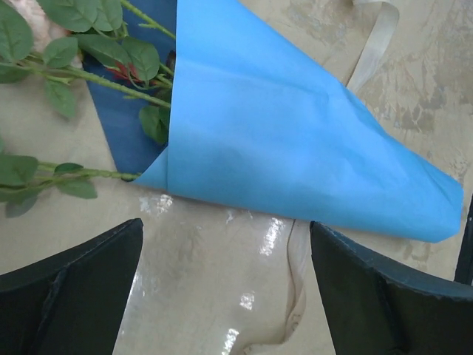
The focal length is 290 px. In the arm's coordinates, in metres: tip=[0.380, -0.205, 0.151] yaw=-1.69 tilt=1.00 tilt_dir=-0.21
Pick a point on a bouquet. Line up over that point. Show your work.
Bouquet: pixel (217, 114)
Going straight down, the gripper lands at: (211, 226)
Offset right in the image ≈ -0.001 m
Offset up in the image ≈ 0.084 m
Image right, in the arm's axes = (cos(yaw), sin(yaw)) = (cos(-1.69), sin(-1.69)) = (-0.119, -0.993)
Image up, in the arm's axes = (-sin(yaw), cos(yaw)) = (0.993, -0.119)
Move = offset right · image right + offset up · image up = -0.001 · (-0.119, -0.993) + 0.084 · (0.993, -0.119) = (0.084, -0.009) m
Goal = tip + move = (0.380, -0.205) + (0.084, -0.009) = (0.464, -0.214) m
Length of the move = √(0.084² + (-0.009)²) = 0.084 m
Lined up to begin with (within 0.02 m)? 0.084 ≥ 0.02, so no
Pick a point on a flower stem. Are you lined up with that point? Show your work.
Flower stem: pixel (151, 24)
Going straight down, the gripper lands at: (211, 226)
Offset right in the image ≈ -0.060 m
Offset up in the image ≈ 0.184 m
Image right, in the arm's axes = (cos(yaw), sin(yaw)) = (cos(-1.69), sin(-1.69)) = (-0.119, -0.993)
Image up, in the arm's axes = (-sin(yaw), cos(yaw)) = (0.993, -0.119)
Move = offset right · image right + offset up · image up = -0.060 · (-0.119, -0.993) + 0.184 · (0.993, -0.119) = (0.190, 0.038) m
Goal = tip + move = (0.380, -0.205) + (0.190, 0.038) = (0.570, -0.167) m
Length of the move = √(0.190² + 0.038²) = 0.194 m
Lined up (within 0.02 m)? 0.194 ≥ 0.02, so no
